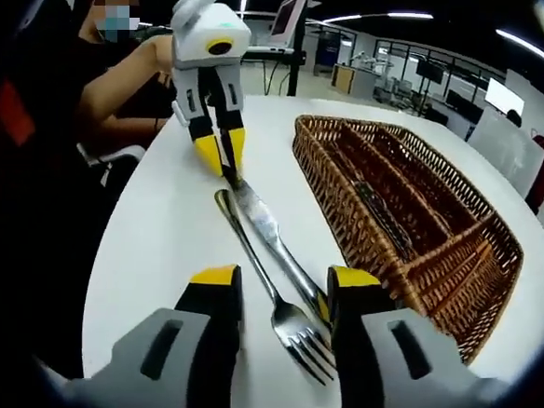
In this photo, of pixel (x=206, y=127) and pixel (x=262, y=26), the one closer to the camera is pixel (x=206, y=127).
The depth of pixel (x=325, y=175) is 19.3 cm.
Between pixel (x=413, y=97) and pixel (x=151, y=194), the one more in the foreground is pixel (x=151, y=194).
